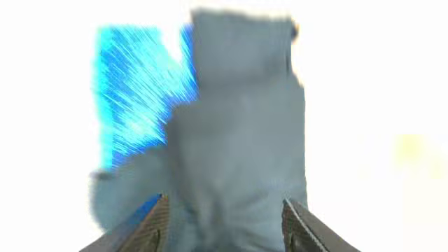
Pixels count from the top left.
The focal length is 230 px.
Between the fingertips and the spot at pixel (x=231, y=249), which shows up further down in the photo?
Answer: the spot at pixel (x=231, y=249)
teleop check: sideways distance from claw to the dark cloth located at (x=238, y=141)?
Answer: right: 0.7 inches
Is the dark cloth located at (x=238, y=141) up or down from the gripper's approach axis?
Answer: down
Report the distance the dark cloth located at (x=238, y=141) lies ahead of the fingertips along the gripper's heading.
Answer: 7.9 inches
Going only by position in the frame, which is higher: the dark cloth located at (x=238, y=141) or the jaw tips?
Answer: the dark cloth located at (x=238, y=141)
